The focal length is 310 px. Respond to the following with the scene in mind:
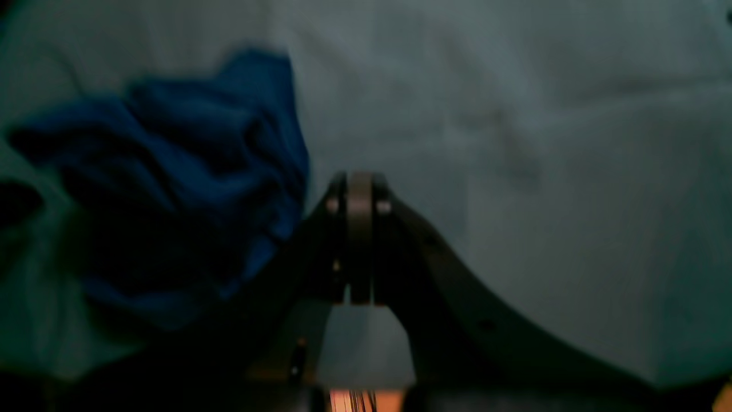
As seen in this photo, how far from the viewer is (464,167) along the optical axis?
204 millimetres

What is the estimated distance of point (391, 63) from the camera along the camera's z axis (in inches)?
9.01

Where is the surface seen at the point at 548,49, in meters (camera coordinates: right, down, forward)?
(0.117, -0.102, 0.202)

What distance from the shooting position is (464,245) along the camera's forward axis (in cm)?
19.6

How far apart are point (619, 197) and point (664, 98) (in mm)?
65

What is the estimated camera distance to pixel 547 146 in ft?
0.635

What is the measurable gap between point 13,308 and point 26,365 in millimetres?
57

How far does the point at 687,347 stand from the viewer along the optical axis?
16.2 centimetres

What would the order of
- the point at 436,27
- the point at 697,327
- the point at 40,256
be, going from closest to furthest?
the point at 697,327 → the point at 436,27 → the point at 40,256

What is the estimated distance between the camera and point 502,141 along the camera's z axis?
0.659ft

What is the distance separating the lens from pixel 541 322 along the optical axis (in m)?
0.180

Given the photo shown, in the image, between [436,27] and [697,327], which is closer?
[697,327]

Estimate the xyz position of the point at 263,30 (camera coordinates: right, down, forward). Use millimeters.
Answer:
(-88, -149, 265)

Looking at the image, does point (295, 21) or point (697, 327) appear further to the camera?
point (295, 21)

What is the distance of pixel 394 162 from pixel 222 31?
20.5 centimetres

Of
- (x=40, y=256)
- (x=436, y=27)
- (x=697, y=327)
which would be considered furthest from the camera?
(x=40, y=256)

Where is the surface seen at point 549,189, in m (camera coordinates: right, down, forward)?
(0.111, -0.010, 0.189)

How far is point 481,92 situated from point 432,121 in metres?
0.037

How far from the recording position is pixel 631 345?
168 millimetres

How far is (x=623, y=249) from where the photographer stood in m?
0.175

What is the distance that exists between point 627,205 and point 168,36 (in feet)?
1.287

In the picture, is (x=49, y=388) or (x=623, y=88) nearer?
(x=623, y=88)

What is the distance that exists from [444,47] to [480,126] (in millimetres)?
64
